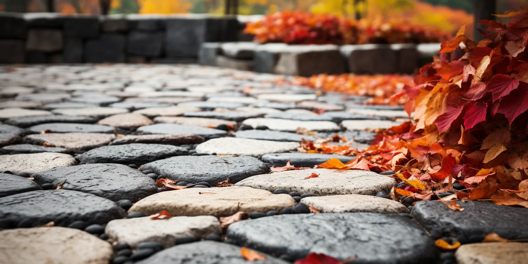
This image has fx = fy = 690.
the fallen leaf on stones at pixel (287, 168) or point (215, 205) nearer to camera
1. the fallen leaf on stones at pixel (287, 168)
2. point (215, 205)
2.
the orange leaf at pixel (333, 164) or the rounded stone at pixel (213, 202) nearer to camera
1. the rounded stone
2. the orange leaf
1.
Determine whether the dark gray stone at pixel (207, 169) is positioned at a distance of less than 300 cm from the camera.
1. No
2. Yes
2.
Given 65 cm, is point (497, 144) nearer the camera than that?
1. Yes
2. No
2.
